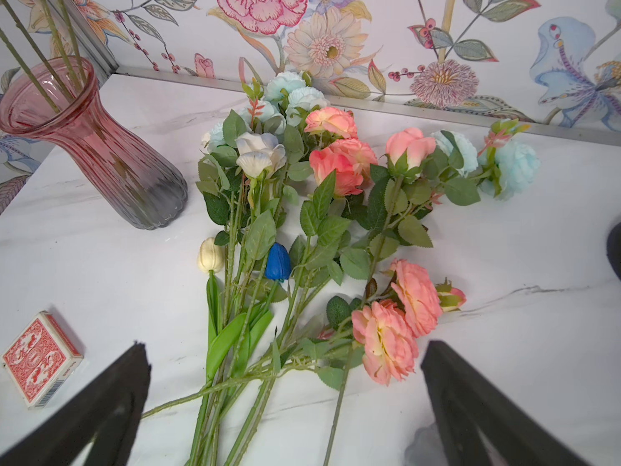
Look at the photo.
Q: Nudging the vase sideways with fingers on its left side in the camera's view: away from the gripper or toward the gripper?
A: Toward the gripper.
Q: Which side of the gripper, left or right, faces away from the vase in the camera image?
A: Right.
